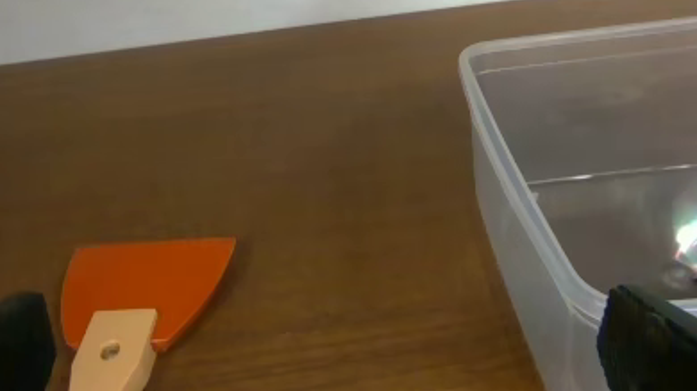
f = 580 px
When the gripper slides sideways to push the screwed cream handle, which side of the gripper trails, left or right, from the camera's view?
A) right
B) left
A
If the screwed cream handle were shoved to the right across the picture, would it head toward the edge or the middle?
A) the edge
B) the middle
B
Is a rightward sweep from the image centre the one that risks meeting the container at column 644, row 141?
A) no
B) yes
B
